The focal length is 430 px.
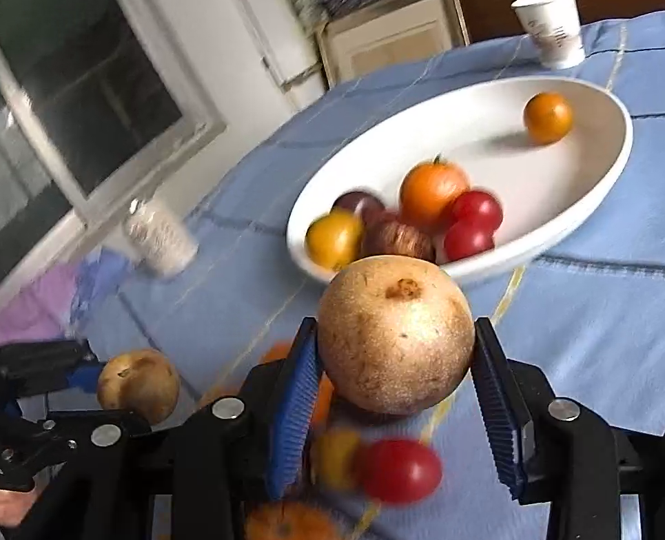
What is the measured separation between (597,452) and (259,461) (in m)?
0.062

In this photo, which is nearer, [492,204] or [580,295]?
[580,295]

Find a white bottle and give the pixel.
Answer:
(158, 234)

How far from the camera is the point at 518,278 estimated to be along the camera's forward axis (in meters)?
0.214

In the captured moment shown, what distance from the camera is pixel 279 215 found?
1.459ft

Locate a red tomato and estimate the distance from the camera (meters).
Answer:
(399, 472), 0.147 meters

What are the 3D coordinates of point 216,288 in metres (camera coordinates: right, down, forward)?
(-0.112, 0.020, 0.397)

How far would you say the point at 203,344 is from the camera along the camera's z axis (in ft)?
1.100

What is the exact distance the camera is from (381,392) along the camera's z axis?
0.339ft

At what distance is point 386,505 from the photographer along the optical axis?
0.163 meters

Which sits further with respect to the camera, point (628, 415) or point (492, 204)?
point (492, 204)

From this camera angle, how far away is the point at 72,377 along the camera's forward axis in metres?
0.208

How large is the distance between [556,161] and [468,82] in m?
0.272

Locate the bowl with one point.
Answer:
(602, 164)

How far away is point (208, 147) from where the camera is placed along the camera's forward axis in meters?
1.454

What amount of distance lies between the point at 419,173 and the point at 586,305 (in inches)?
5.12

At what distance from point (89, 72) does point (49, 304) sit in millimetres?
847

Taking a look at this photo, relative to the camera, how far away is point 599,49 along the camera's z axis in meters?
0.366

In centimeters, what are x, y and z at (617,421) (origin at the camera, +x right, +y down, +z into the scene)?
(10.8, 6.3, 13.1)

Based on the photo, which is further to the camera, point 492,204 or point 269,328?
point 269,328
